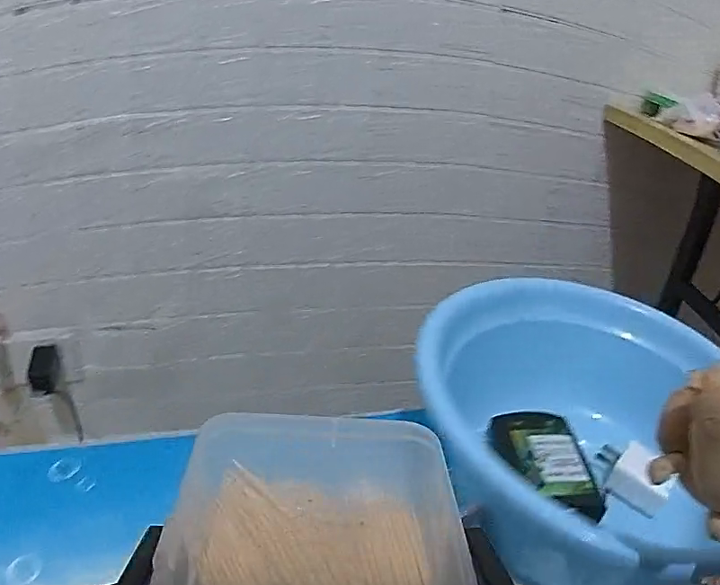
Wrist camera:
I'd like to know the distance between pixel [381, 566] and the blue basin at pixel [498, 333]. Around 29.9 centimetres.
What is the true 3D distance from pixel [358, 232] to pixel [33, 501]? Around 57.3 centimetres.
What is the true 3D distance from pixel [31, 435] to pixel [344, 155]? Around 70.0 centimetres.
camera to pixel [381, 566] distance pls Around 9.7 centimetres.
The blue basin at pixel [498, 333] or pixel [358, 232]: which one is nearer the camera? The blue basin at pixel [498, 333].
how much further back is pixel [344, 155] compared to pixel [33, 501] Around 43.3 centimetres.
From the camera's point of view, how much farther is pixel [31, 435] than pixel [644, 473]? Around 49.1 centimetres.
